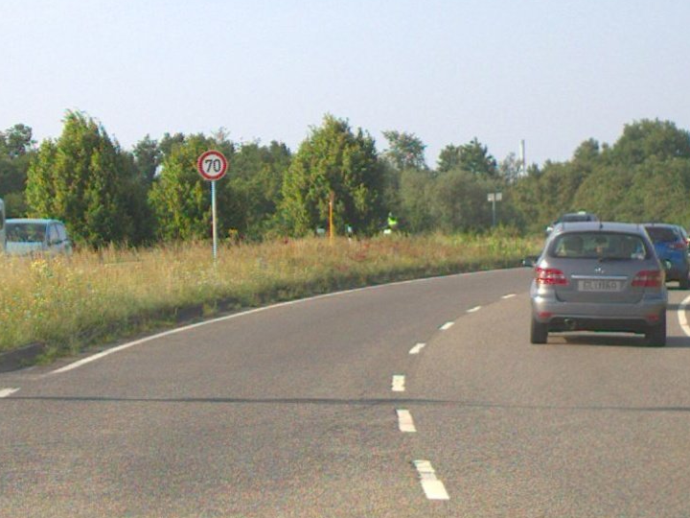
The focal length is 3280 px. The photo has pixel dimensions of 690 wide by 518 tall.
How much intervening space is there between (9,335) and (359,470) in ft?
46.2

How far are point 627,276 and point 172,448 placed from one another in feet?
66.6

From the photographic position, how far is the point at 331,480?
775 inches

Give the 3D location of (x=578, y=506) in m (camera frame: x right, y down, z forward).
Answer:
(1.28, 1.36, 18.14)

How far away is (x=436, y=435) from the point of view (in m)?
23.9

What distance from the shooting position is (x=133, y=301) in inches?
1813

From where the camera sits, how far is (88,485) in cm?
1899

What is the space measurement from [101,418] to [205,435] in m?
1.96

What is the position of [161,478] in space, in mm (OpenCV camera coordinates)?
(-1099, 1301, 19604)

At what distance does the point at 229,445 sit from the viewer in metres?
22.7

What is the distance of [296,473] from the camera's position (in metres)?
20.1

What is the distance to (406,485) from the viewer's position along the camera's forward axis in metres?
19.4

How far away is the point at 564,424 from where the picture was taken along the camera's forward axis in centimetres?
2553

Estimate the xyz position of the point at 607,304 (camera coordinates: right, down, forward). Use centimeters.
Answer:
(332, 57, 4174)

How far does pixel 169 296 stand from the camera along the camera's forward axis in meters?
48.5
